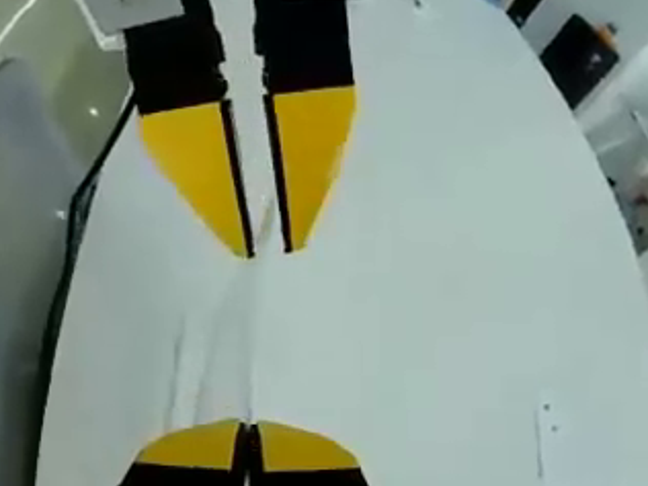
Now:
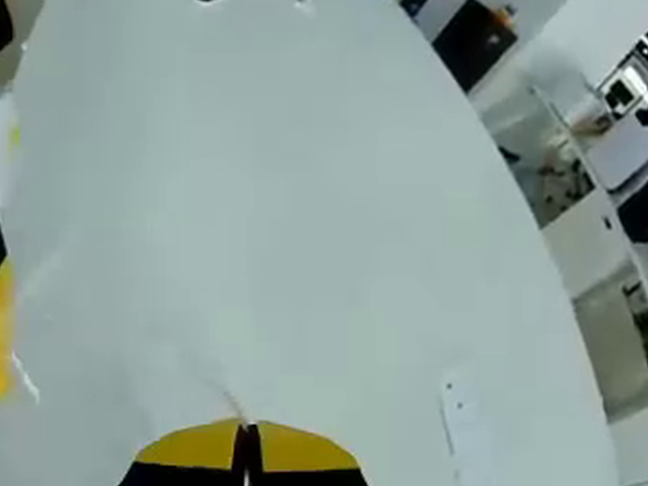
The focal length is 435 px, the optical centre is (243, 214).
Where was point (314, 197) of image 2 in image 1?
[435, 204]
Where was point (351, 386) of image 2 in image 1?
[458, 398]
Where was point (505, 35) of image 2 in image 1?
[607, 55]
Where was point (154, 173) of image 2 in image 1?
hidden
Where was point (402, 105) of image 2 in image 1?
[516, 119]
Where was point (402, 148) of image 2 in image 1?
[516, 163]
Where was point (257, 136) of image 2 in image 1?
[382, 138]
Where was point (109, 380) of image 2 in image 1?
[226, 370]
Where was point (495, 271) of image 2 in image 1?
[595, 296]
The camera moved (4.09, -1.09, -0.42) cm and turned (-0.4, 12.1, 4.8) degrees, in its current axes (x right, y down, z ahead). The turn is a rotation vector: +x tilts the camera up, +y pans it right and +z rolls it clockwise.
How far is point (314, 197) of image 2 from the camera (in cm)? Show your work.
Same point in image 1: (435, 204)
Lens distortion: too large to triangulate
Depth by eye ≈ 61.4 cm
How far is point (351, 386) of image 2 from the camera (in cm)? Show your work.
Same point in image 1: (458, 398)
Lens distortion: too large to triangulate
Depth by eye ≈ 46.3 cm
